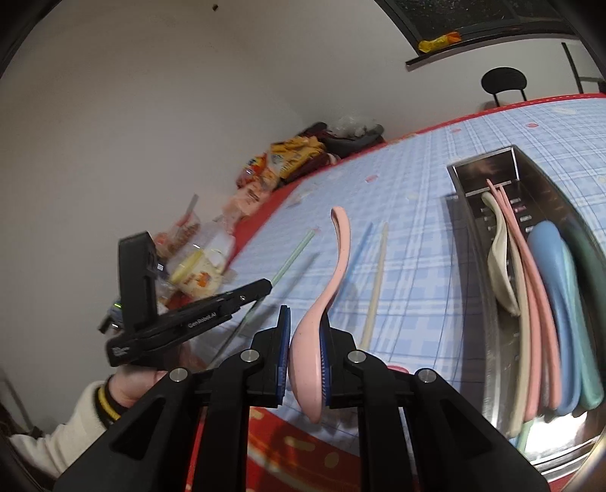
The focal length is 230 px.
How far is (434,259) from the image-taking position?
0.625 feet

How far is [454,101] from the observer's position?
80.6 centimetres

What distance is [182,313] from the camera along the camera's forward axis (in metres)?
0.165

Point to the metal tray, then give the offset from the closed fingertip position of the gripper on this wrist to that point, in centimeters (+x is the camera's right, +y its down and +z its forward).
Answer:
[470,212], offset (13.2, -6.8, 1.8)

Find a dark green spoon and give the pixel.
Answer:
(591, 288)

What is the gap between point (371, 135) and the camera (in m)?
0.997

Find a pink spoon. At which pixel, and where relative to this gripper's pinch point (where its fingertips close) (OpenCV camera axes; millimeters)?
[307, 356], offset (1, 5, -42)

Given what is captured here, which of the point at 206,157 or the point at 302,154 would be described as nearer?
the point at 206,157

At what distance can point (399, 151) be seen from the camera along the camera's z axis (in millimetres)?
450

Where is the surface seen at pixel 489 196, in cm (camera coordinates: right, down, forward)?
(18.4, -5.4, 16.7)

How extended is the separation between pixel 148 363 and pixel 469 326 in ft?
0.835

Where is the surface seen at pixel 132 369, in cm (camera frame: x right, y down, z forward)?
(-14.8, 10.3, 14.5)

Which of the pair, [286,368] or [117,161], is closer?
[286,368]

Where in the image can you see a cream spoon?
(500, 261)

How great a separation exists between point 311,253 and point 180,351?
225 mm

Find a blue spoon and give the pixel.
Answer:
(553,273)

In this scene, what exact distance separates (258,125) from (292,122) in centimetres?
27.5

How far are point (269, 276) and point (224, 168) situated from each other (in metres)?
0.749

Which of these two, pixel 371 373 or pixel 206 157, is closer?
pixel 371 373

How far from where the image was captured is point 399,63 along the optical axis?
81.5 centimetres

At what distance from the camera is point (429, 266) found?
7.43 inches

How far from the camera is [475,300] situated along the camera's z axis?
5.29 inches
